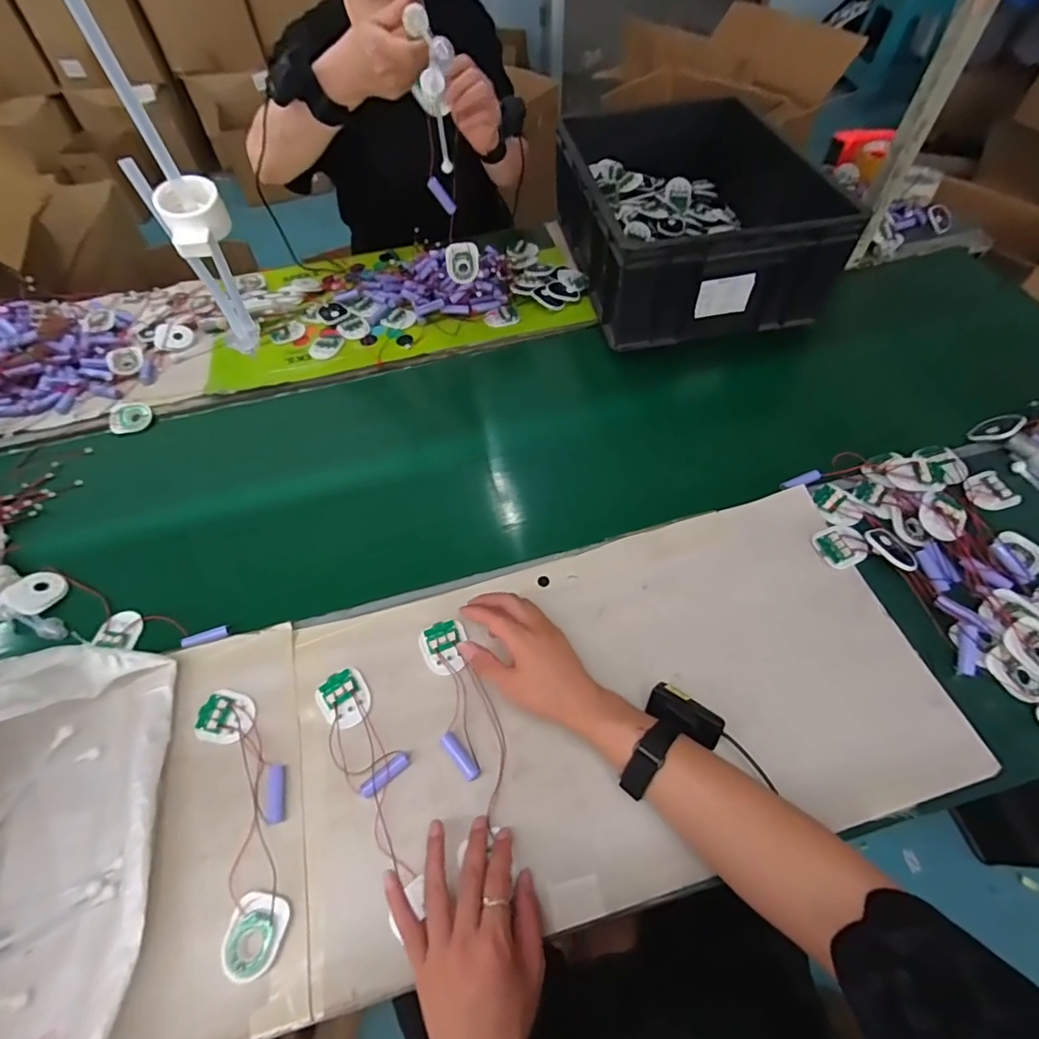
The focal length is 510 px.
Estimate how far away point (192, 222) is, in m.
0.22
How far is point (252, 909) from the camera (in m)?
0.46
